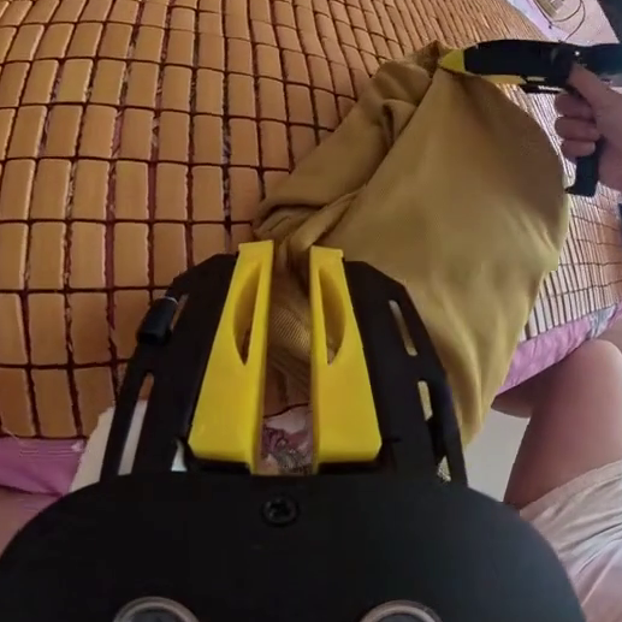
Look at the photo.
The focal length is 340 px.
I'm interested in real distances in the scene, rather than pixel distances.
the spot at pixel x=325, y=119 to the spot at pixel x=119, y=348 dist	9.4in.
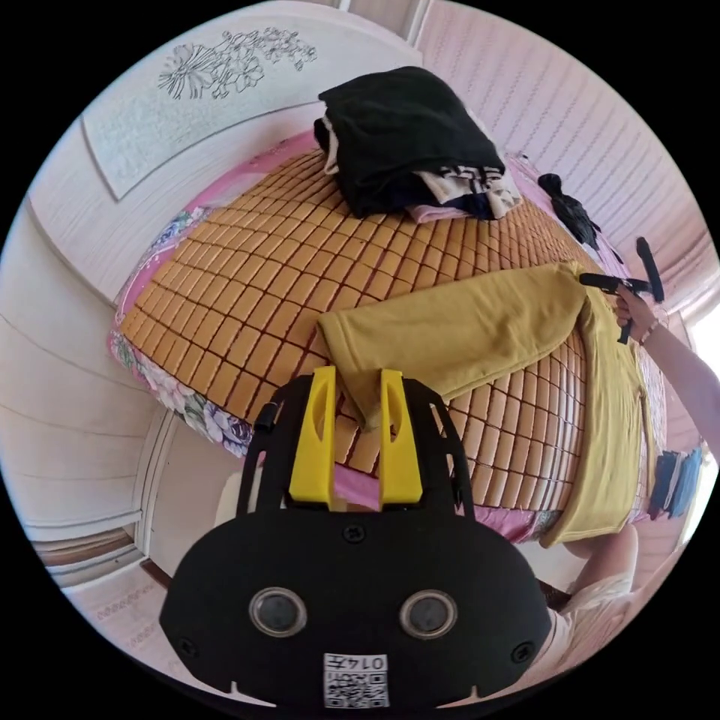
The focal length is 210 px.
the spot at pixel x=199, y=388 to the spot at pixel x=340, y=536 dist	9.3in.
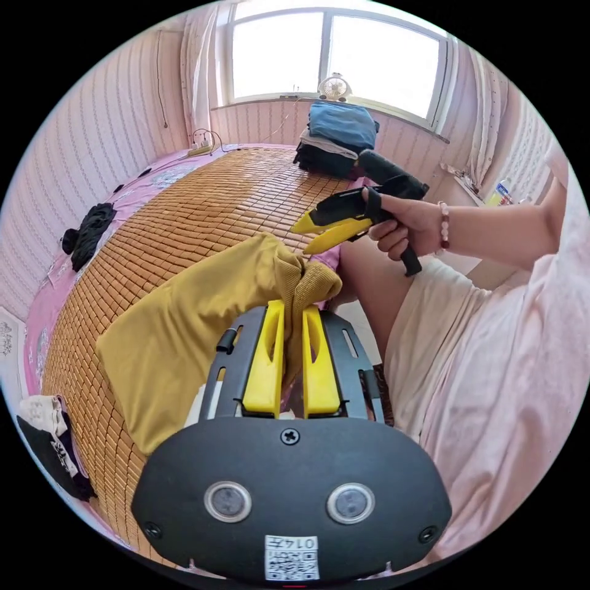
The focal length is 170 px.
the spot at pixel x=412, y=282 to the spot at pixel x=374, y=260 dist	3.9in.
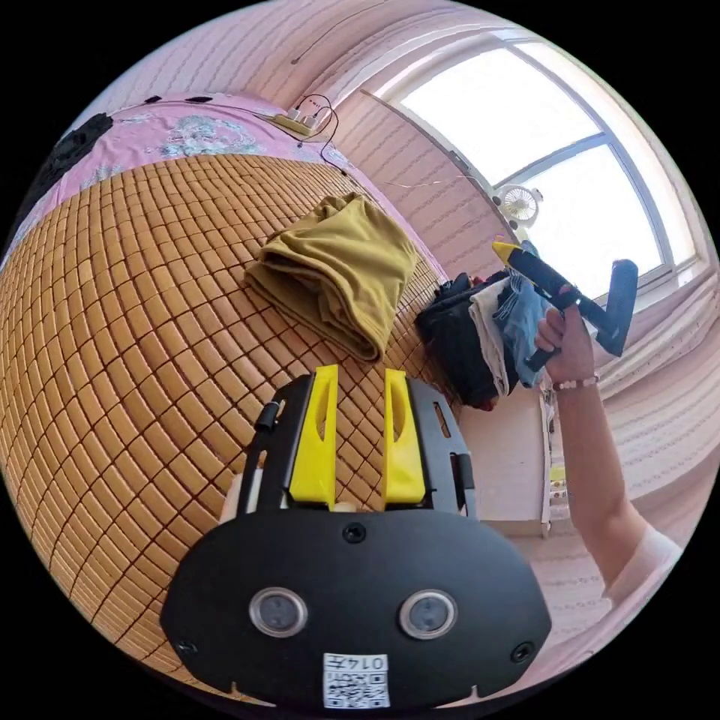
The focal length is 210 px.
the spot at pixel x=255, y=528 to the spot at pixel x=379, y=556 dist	1.3in.
